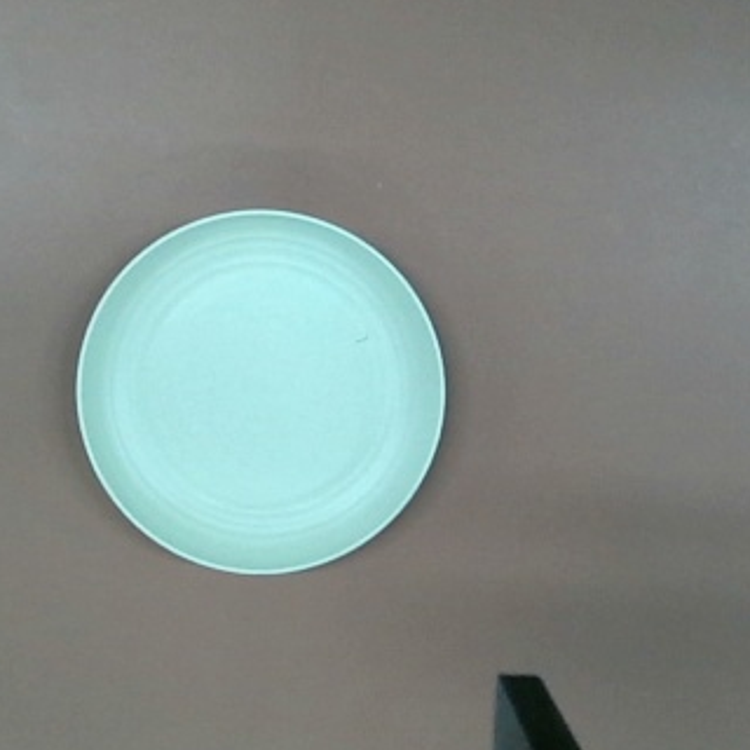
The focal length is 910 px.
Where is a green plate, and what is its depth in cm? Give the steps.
Location: (261, 390)
Endpoints: (76, 393), (446, 393)
Size in pixels = 446 - 76 = 370 px
Real size ≈ 23.0 cm
Distance from the camera = focal length × real size / size in pixels = 910 × 23.0 / 370 = 56.6 cm
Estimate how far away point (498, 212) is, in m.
0.568
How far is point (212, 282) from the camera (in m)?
0.568
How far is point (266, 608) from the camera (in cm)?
59.6
